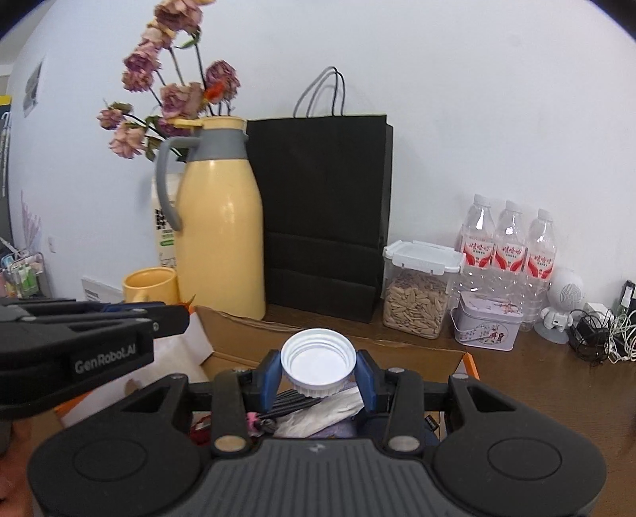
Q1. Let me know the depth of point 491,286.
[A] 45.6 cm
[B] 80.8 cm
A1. A

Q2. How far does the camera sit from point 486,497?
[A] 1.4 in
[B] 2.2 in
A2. A

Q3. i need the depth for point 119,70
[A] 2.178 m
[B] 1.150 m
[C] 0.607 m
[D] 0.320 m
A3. C

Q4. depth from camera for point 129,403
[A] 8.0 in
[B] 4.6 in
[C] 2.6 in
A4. C

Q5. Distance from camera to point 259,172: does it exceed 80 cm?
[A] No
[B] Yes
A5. A

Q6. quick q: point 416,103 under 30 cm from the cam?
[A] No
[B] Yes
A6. A

